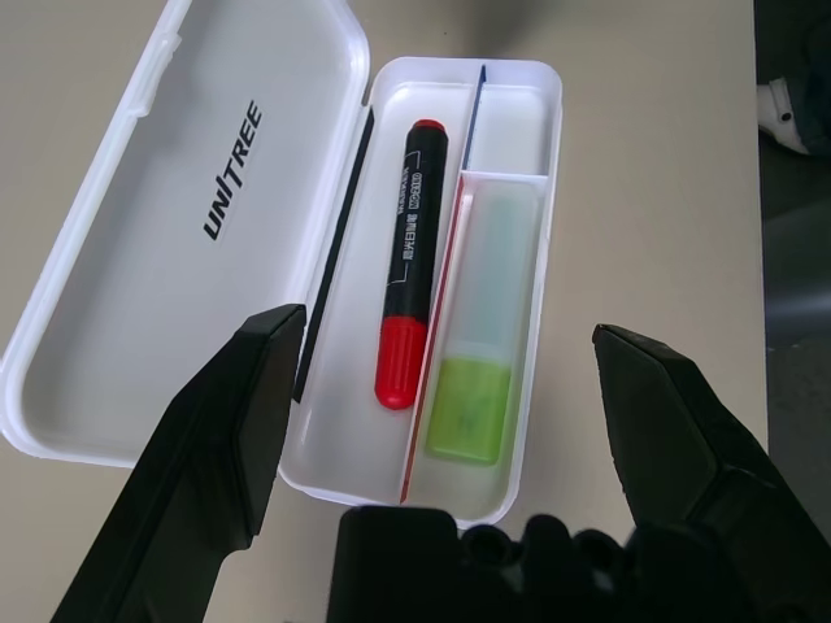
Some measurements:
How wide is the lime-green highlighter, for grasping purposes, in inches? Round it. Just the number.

1

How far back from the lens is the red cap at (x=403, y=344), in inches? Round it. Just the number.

8

